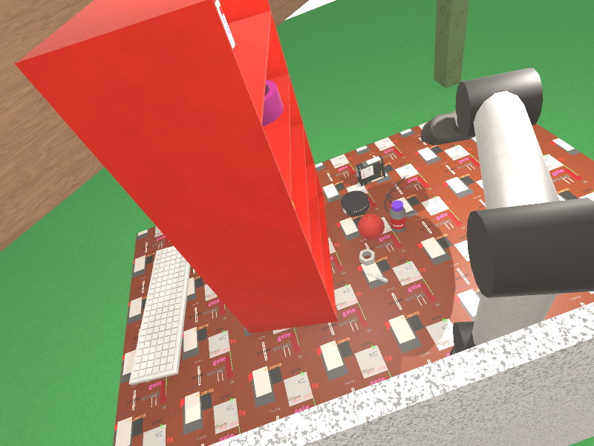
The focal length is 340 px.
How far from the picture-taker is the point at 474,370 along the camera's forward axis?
8.95 inches

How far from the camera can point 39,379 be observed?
1.875 m

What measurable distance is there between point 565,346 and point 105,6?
61.0cm

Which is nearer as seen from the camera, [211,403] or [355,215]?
[211,403]

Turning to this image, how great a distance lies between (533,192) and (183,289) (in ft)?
2.953

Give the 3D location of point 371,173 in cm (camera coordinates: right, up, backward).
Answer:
(24.0, 15.9, -109.1)

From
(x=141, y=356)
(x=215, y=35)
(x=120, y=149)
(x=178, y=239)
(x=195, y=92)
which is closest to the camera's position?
(x=215, y=35)

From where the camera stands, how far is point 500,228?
0.363 metres

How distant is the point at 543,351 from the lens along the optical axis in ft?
0.736

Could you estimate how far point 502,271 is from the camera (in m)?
0.357

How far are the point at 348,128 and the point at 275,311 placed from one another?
6.984 feet

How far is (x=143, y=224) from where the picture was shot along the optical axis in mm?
2531

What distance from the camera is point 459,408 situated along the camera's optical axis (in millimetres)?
270

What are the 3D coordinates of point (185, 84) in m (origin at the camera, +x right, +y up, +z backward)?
(-0.126, 0.157, -0.385)

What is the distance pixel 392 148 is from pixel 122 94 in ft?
3.216

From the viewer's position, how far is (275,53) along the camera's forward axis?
2.581 feet

